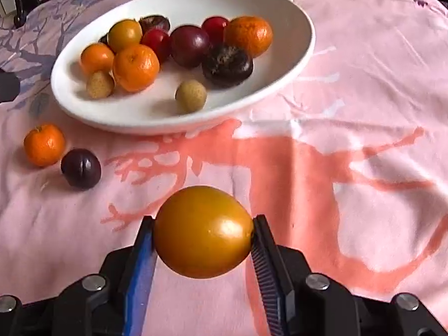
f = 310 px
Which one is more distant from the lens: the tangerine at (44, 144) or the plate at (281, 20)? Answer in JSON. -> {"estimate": "plate"}
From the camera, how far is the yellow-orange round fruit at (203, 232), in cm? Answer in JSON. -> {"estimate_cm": 10.2}
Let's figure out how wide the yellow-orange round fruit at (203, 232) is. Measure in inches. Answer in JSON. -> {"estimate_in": 1.4}
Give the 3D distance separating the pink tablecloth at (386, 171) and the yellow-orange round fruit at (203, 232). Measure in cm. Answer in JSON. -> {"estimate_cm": 14.5}
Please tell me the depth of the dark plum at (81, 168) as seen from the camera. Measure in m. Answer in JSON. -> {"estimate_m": 0.196}
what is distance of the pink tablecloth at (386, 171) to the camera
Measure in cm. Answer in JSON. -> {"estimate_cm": 18.0}
